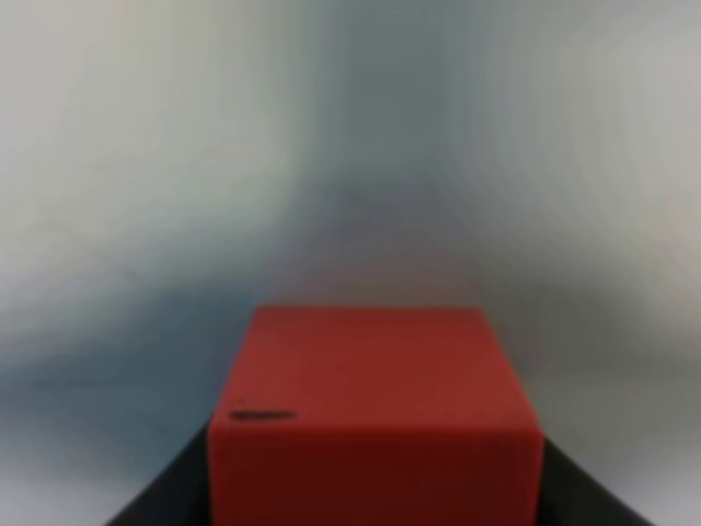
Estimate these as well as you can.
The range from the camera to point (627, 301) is 12.2 centimetres.
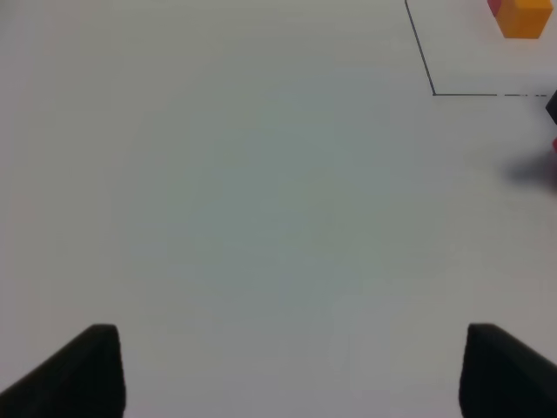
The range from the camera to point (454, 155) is 44.6 centimetres.
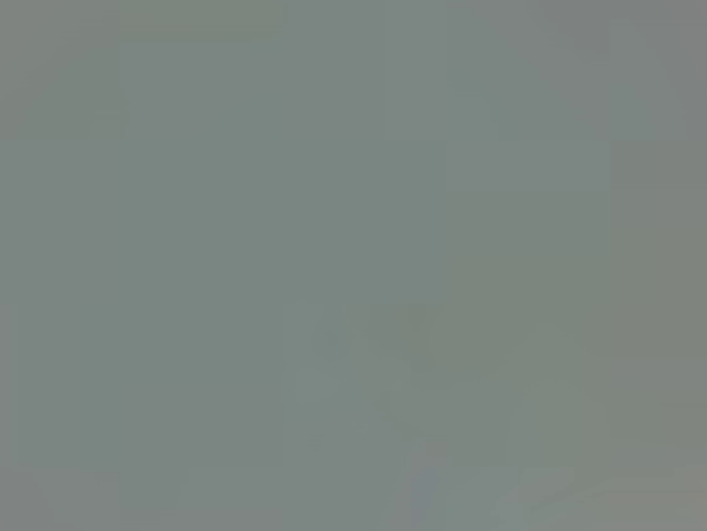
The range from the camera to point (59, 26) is 45.0 centimetres.
